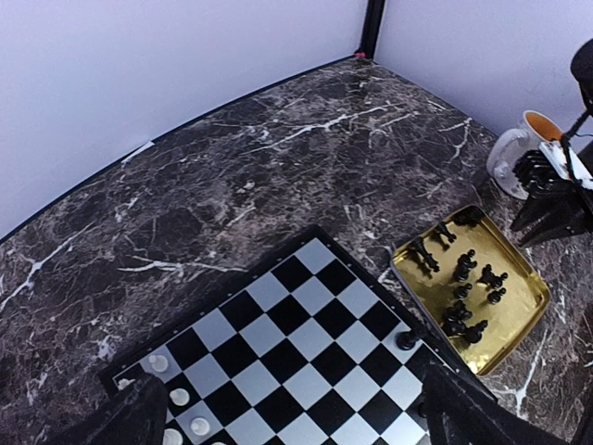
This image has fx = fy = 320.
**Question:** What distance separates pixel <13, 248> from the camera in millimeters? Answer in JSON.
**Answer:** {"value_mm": 331}

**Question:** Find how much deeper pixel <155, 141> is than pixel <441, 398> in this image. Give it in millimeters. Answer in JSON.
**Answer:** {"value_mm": 395}

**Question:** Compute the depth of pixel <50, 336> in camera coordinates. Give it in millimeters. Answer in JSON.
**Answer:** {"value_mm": 272}

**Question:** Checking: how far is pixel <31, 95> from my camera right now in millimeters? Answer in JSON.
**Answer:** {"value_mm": 290}

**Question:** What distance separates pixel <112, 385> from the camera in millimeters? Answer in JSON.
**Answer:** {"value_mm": 241}

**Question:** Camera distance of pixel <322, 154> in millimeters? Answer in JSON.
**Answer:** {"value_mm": 449}

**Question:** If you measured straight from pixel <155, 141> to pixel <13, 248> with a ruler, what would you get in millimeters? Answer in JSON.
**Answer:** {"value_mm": 281}

